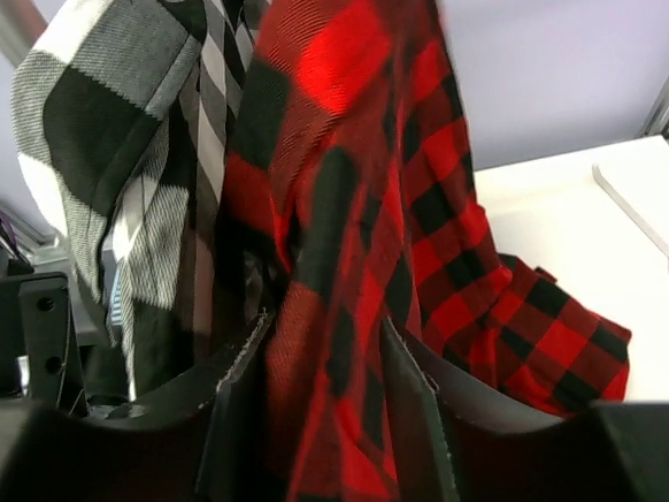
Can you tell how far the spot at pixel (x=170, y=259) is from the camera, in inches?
The camera is 5.4 in from the spot at pixel (x=170, y=259).
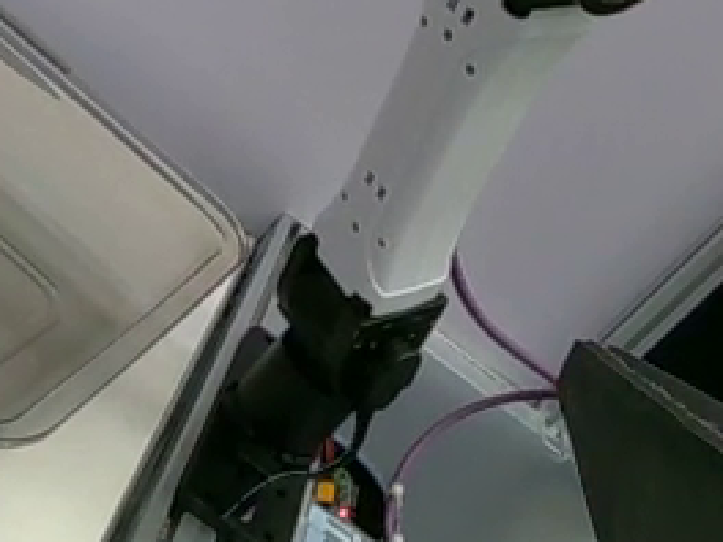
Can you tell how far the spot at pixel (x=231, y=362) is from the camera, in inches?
The camera is 27.8 in from the spot at pixel (x=231, y=362).
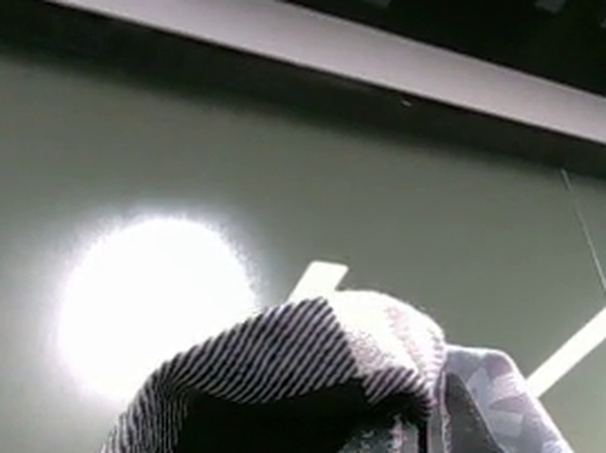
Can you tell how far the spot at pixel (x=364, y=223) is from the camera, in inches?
The camera is 41.2 in from the spot at pixel (x=364, y=223).
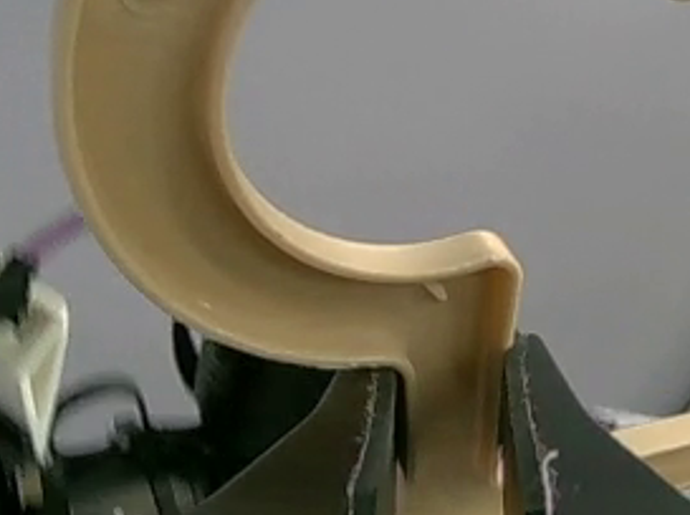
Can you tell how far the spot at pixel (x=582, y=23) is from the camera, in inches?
The camera is 26.3 in from the spot at pixel (x=582, y=23).
